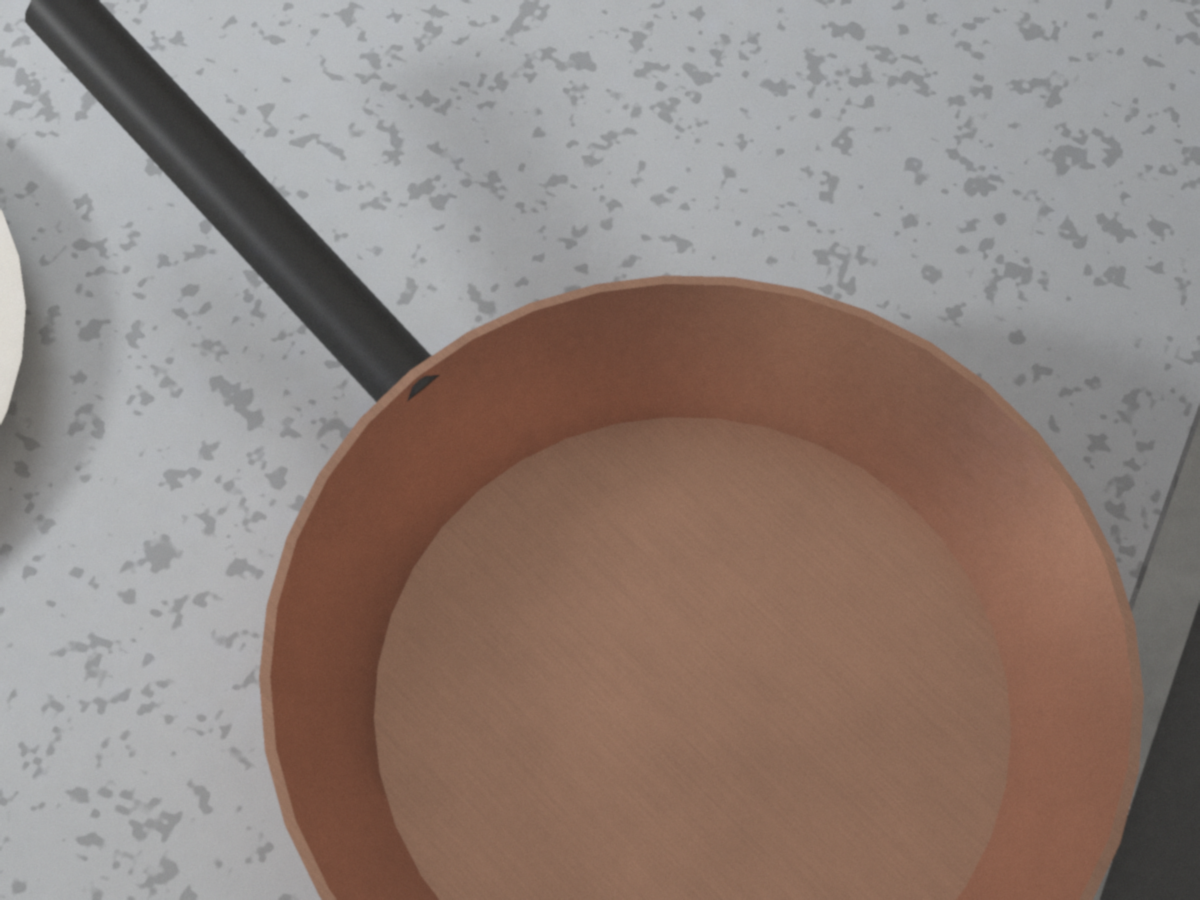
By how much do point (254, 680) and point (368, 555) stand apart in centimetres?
5.1

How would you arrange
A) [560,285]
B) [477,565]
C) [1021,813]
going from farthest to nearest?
[560,285] > [477,565] > [1021,813]

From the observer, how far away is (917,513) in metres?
0.565

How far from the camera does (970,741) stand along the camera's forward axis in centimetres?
53.3

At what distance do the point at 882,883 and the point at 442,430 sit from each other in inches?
7.19

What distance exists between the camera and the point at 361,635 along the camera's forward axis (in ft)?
1.756

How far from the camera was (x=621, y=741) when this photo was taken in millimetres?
532

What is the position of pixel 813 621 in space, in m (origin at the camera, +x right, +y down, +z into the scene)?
(0.064, 0.051, 0.549)

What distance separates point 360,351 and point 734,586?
0.433ft

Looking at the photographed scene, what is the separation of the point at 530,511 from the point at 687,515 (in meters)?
0.048

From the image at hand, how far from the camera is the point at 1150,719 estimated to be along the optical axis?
1494 mm

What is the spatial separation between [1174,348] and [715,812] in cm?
21.8

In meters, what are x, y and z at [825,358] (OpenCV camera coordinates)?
(0.069, -0.028, 0.559)

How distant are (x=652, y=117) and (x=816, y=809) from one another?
0.248m

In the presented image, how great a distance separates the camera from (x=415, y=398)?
1.770 feet

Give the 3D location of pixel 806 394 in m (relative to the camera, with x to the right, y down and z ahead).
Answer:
(0.064, -0.017, 0.567)

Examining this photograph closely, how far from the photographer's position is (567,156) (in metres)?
0.628

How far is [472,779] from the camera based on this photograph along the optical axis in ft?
1.726

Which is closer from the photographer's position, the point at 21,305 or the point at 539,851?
the point at 539,851

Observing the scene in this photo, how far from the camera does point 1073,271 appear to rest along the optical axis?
610mm

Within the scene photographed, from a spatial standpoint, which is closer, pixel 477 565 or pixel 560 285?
pixel 477 565

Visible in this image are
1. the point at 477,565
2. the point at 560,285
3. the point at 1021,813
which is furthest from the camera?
the point at 560,285

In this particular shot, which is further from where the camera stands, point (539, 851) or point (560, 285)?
point (560, 285)
